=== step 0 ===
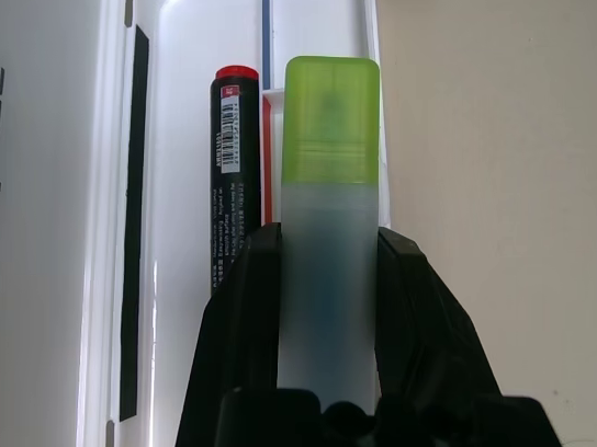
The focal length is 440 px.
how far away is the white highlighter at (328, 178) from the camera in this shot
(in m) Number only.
0.112

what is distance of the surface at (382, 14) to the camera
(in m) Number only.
0.158

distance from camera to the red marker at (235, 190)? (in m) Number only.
0.139

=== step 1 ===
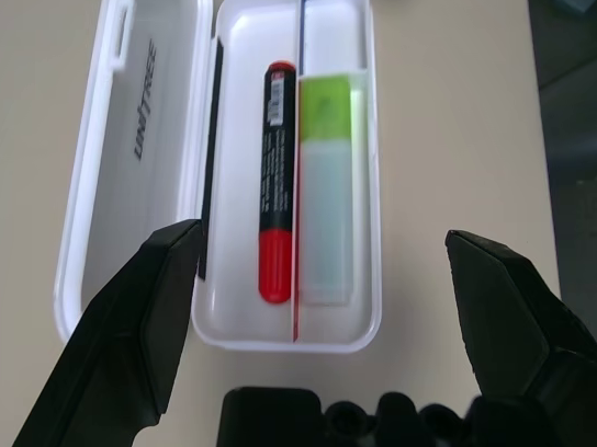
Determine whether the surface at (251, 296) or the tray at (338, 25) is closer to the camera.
surface at (251, 296)

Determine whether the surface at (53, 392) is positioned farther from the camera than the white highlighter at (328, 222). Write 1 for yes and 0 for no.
0

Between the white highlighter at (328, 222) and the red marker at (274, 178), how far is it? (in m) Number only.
0.034

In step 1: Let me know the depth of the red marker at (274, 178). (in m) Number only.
0.213

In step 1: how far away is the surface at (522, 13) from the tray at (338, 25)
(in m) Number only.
0.097

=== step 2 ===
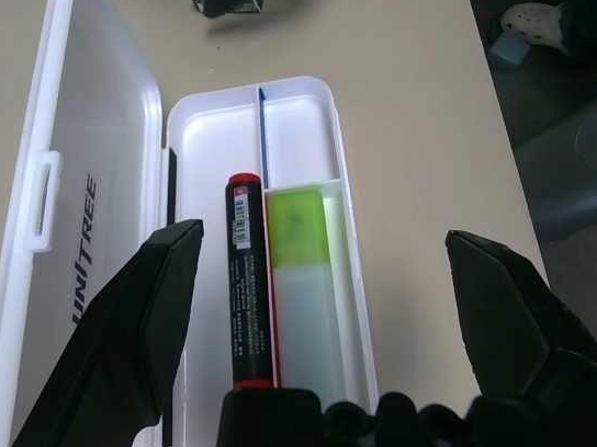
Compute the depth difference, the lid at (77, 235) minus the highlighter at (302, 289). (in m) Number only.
-0.042

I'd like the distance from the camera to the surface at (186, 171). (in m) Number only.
0.224

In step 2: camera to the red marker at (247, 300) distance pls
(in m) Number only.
0.184

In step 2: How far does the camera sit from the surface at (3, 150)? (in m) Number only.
0.256

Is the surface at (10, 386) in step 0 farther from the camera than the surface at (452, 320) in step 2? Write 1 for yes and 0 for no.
0

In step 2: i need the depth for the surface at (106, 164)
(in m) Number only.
0.171

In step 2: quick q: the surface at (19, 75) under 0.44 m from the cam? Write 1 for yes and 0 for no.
1

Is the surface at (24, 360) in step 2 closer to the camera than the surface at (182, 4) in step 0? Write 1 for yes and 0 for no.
1

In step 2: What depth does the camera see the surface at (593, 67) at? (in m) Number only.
1.063

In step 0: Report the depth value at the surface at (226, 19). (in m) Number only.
0.162

